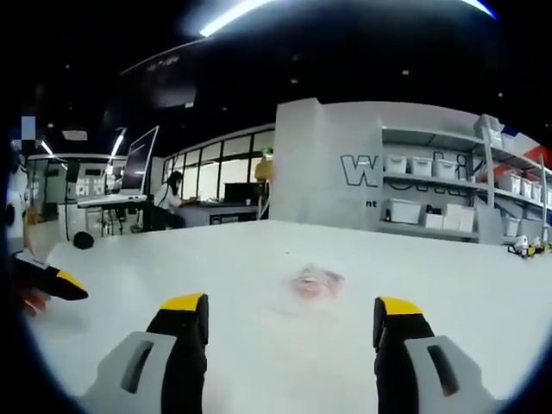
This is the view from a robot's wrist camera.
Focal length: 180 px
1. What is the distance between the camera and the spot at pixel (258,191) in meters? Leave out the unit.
2.74
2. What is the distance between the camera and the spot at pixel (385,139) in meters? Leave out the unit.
2.03
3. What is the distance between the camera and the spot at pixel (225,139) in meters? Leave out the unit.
4.32
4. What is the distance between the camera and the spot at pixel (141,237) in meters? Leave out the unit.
0.45
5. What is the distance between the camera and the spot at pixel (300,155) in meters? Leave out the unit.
2.67
